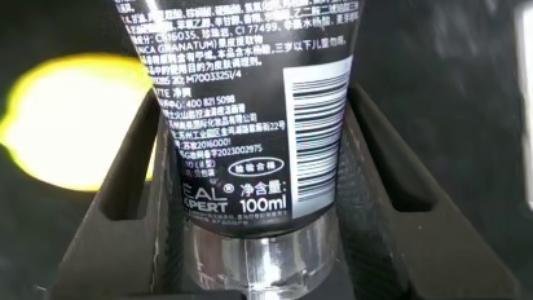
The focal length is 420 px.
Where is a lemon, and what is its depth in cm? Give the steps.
Pixel: (75, 124)
Edge pixels: (35, 177), (96, 54)
Size in the image = √((96 − 35)² + (177 − 54)²) = 137 px
Real size ≈ 6.3 cm
Depth = focal length × real size / size in the image = 420 × 6.3 / 137 = 19.3 cm
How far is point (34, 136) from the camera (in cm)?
18.0
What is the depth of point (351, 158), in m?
0.09
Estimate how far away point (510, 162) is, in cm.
24.4
